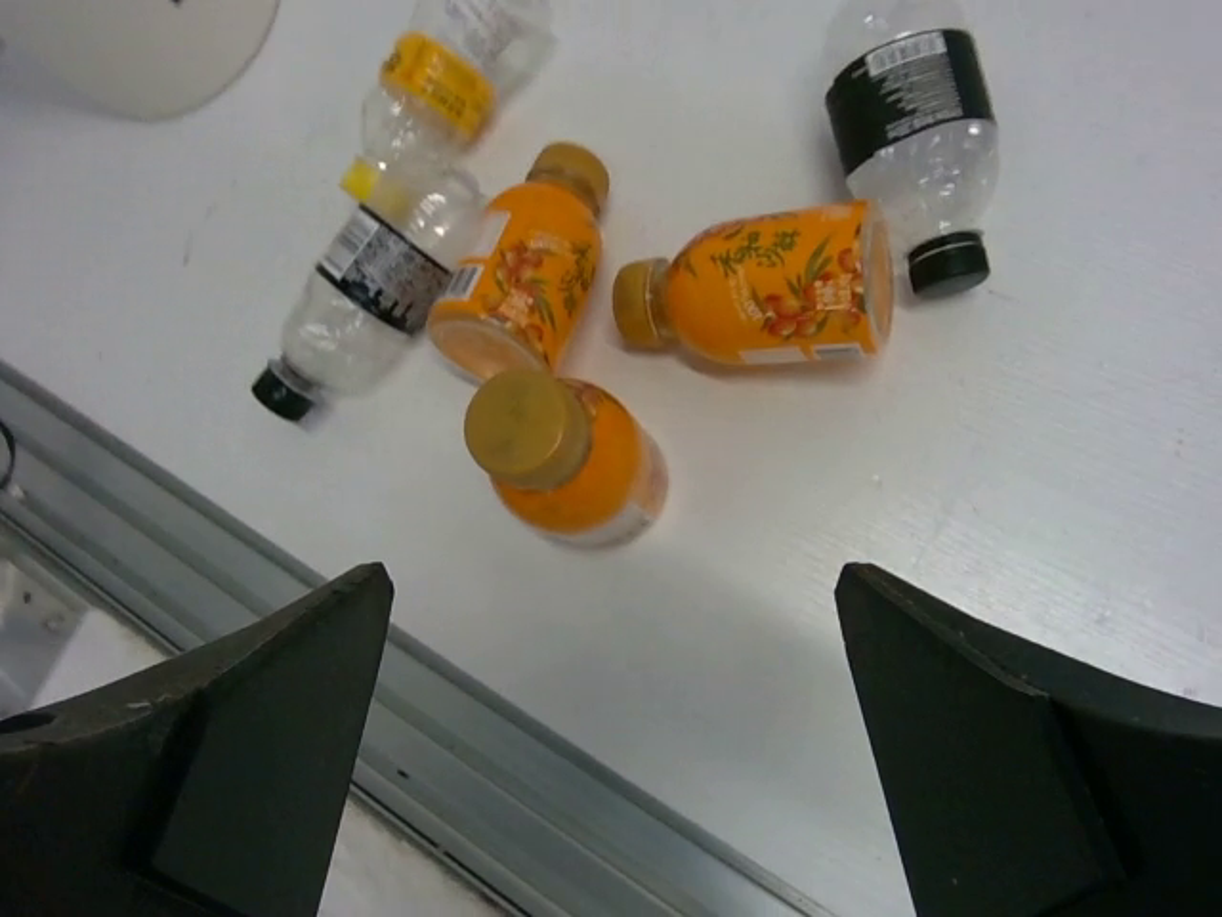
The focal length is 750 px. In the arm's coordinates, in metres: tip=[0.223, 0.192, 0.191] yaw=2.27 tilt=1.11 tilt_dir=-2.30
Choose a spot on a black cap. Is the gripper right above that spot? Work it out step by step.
Black cap: pixel (948, 266)
Where the gripper would land: (735, 623)
Gap right in the picture ≈ 0.099 m
Gap up in the picture ≈ 0.141 m
Picture right, in the arm's axes = (cos(yaw), sin(yaw)) = (cos(2.27), sin(2.27)) = (-0.644, 0.765)
Picture up, in the arm's axes = (-sin(yaw), cos(yaw)) = (-0.765, -0.644)
Move = gap right · picture right + gap up · picture up = 0.099 · (-0.644, 0.765) + 0.141 · (-0.765, -0.644) = (-0.172, -0.015) m
Target = tip + move = (0.223, 0.192) + (-0.172, -0.015) = (0.051, 0.177) m
Distance to move = √((-0.172)² + (-0.015)²) = 0.173 m
Lined up (within 0.02 m)? 0.173 ≥ 0.02, so no
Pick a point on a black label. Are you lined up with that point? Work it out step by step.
Black label: pixel (913, 85)
Where the gripper would land: (735, 623)
Gap right in the picture ≈ 0.091 m
Gap up in the picture ≈ 0.212 m
Picture right, in the arm's axes = (cos(yaw), sin(yaw)) = (cos(2.27), sin(2.27)) = (-0.644, 0.765)
Picture up, in the arm's axes = (-sin(yaw), cos(yaw)) = (-0.765, -0.644)
Move = gap right · picture right + gap up · picture up = 0.091 · (-0.644, 0.765) + 0.212 · (-0.765, -0.644) = (-0.221, -0.067) m
Target = tip + move = (0.223, 0.192) + (-0.221, -0.067) = (0.002, 0.125) m
Distance to move = √((-0.221)² + (-0.067)²) = 0.231 m
Lined up (within 0.02 m)? 0.231 ≥ 0.02, so no
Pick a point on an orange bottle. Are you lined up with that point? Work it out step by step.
Orange bottle: pixel (783, 287)
Where the gripper would land: (735, 623)
Gap right in the picture ≈ 0.033 m
Gap up in the picture ≈ 0.124 m
Picture right, in the arm's axes = (cos(yaw), sin(yaw)) = (cos(2.27), sin(2.27)) = (-0.644, 0.765)
Picture up, in the arm's axes = (-sin(yaw), cos(yaw)) = (-0.765, -0.644)
Move = gap right · picture right + gap up · picture up = 0.033 · (-0.644, 0.765) + 0.124 · (-0.765, -0.644) = (-0.116, -0.055) m
Target = tip + move = (0.223, 0.192) + (-0.116, -0.055) = (0.107, 0.137) m
Distance to move = √((-0.116)² + (-0.055)²) = 0.128 m
Lined up (within 0.02 m)? 0.128 ≥ 0.02, so no
